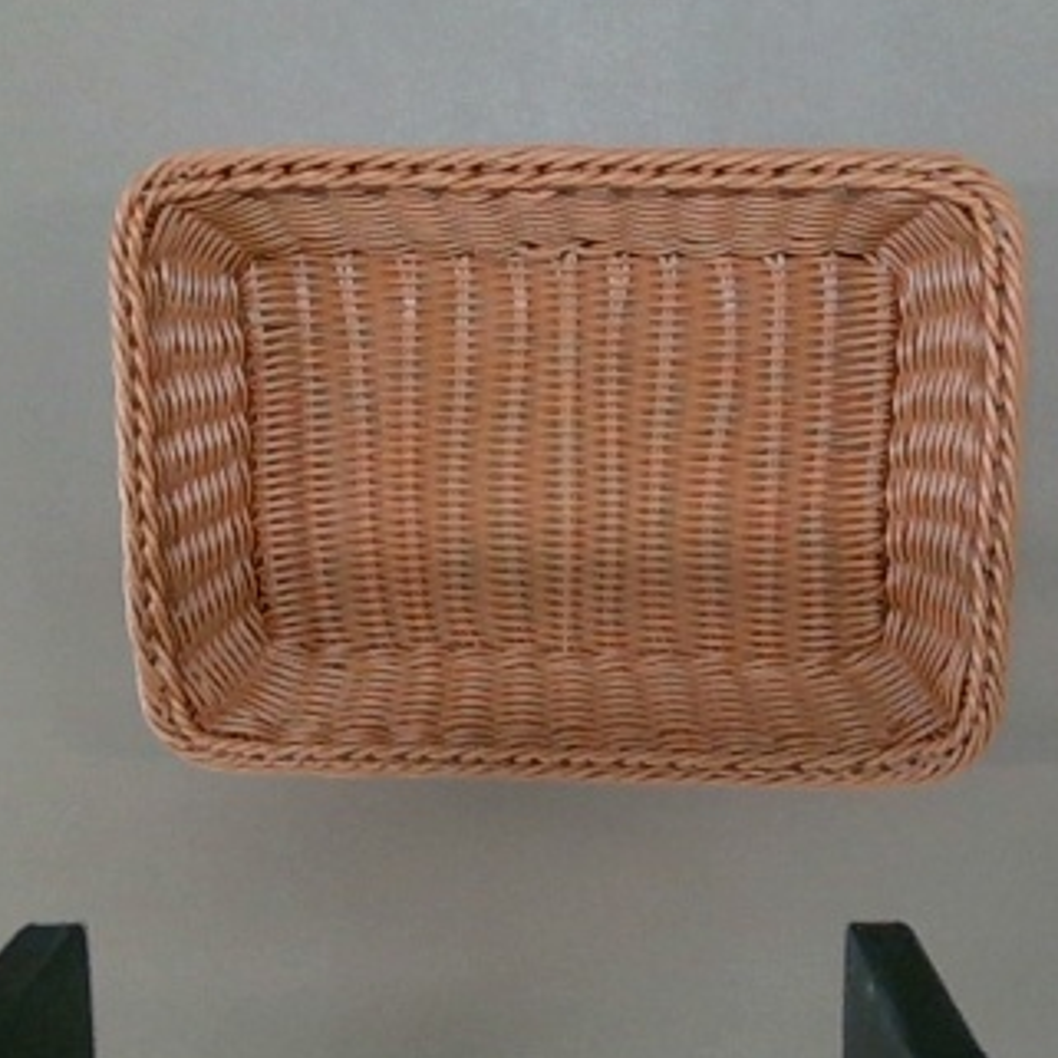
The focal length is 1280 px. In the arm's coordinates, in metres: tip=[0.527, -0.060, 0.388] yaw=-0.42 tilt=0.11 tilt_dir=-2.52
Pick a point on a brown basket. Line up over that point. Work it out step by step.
Brown basket: pixel (581, 463)
Spot straight below the gripper: (577, 445)
Error right in the picture ~ 0.001 m
Error up in the picture ~ -0.007 m
Picture right, in the arm's axes = (cos(yaw), sin(yaw)) = (cos(-0.42), sin(-0.42)) = (0.913, -0.408)
Picture up, in the arm's axes = (-sin(yaw), cos(yaw)) = (0.408, 0.913)
Move = error right * picture right + error up * picture up = 0.001 * (0.913, -0.408) + (-0.007) * (0.408, 0.913) = (-0.002, -0.007) m
New position = tip + move = (0.527, -0.060) + (-0.002, -0.007) = (0.525, -0.067) m
Length of the move = sqrt((-0.002)**2 + (-0.007)**2) = 0.007 m
Lined up already (within 0.02 m)? 0.007 < 0.02, so yes
